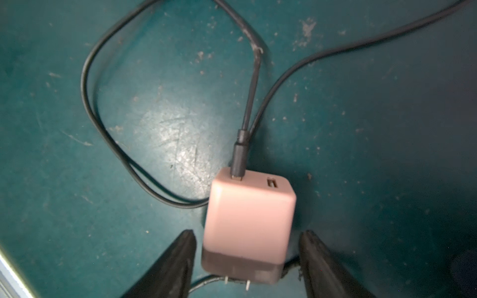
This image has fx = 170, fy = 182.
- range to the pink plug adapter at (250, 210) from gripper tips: 30 mm
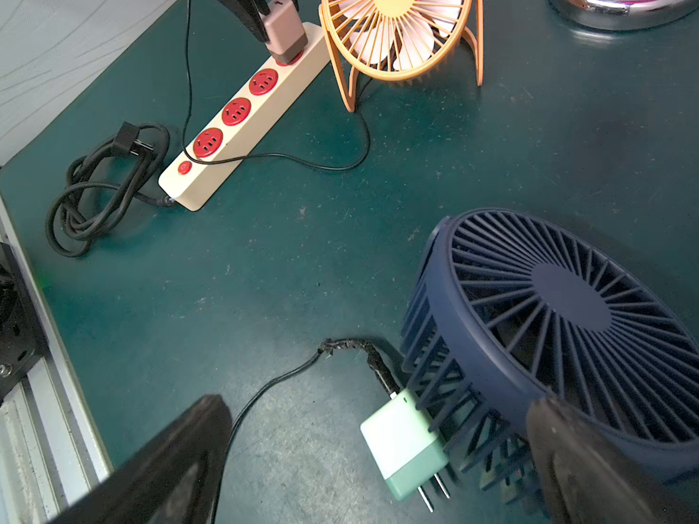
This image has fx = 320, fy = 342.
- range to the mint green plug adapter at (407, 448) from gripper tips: 128 mm
